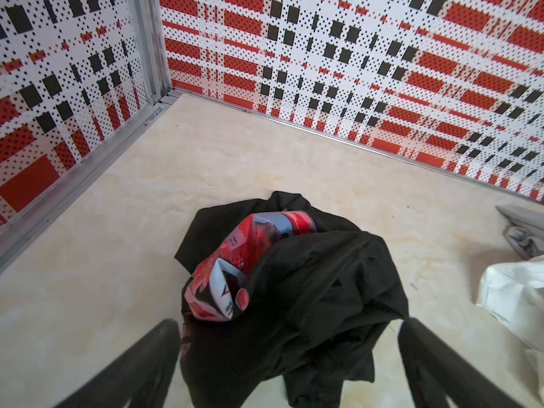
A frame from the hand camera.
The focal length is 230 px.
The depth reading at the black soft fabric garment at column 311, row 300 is 0.17 metres.
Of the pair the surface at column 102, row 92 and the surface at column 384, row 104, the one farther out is the surface at column 384, row 104.
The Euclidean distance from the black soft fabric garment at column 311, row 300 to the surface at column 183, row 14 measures 0.51 metres.
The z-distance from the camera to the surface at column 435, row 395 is 0.07 metres.
